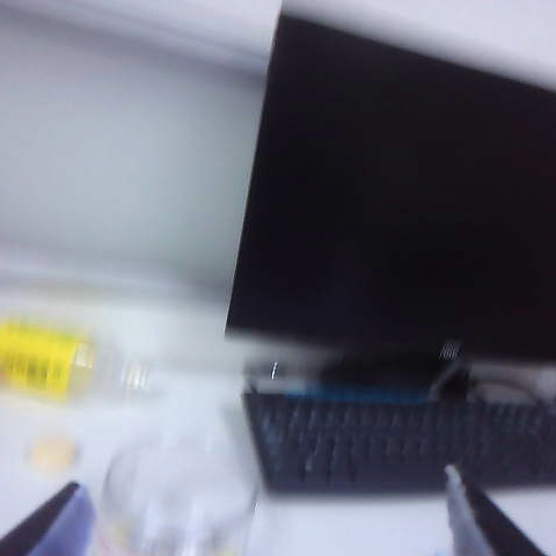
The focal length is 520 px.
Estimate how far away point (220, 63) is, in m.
0.56
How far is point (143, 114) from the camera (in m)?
0.56
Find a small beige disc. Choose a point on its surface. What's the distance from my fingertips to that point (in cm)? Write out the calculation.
Where the fingertips would meet: at (265, 490), depth ≈ 9.5 cm
Small beige disc: at (53, 454), depth ≈ 41.9 cm
Ahead = object depth − fingertip depth = 41.9 − 9.5 = 32.4 cm
Right of the fingertips ≈ -19.9 cm
Down from the fingertips ≈ 10.1 cm
Total distance = √(ahead² + right² + down²) = √(32.4² + (-19.9)² + 10.1²) = 39.3 cm
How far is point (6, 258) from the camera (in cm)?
56.4
